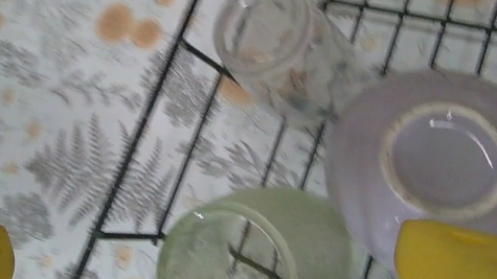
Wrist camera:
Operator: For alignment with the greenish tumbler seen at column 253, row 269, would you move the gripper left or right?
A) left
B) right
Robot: B
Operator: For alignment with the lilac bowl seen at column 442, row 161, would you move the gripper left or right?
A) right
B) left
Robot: A
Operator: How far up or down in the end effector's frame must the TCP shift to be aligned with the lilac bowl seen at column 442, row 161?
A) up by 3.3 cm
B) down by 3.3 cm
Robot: B
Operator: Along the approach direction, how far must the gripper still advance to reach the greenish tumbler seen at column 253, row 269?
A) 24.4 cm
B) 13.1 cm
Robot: B
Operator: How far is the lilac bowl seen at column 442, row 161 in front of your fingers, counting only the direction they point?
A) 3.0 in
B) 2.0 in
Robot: A
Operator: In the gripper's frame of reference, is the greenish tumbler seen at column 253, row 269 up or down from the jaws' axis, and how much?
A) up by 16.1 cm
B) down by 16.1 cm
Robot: B
